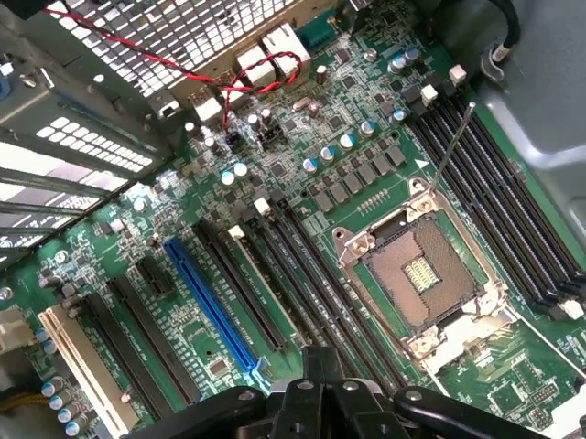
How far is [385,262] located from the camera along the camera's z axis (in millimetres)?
218

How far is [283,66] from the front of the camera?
194 millimetres

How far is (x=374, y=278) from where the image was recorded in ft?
0.719

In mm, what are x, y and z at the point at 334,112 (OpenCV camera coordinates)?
(26, -69, 223)

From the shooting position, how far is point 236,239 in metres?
0.192

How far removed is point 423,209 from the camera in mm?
214

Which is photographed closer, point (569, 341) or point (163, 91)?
point (163, 91)

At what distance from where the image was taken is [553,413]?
0.562 feet

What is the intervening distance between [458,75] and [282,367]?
20.0cm

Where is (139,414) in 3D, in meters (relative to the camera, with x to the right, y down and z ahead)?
(-0.094, 0.117, 0.219)

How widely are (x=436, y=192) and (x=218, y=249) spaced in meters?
0.135

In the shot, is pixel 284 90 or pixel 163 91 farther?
pixel 284 90

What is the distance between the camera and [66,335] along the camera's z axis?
206 mm

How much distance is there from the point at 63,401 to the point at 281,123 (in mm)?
213

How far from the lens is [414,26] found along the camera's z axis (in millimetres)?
223

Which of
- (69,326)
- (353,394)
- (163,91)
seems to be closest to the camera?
(353,394)

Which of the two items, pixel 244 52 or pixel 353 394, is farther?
pixel 244 52

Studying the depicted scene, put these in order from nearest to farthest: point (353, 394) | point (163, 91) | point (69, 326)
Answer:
point (353, 394) < point (163, 91) < point (69, 326)

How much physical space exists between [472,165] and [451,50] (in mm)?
72

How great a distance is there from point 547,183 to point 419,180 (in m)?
0.075

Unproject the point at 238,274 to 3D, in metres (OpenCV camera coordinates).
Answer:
(-0.032, 0.030, 0.213)

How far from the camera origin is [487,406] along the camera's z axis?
0.712 ft

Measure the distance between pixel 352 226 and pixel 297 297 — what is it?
0.179ft
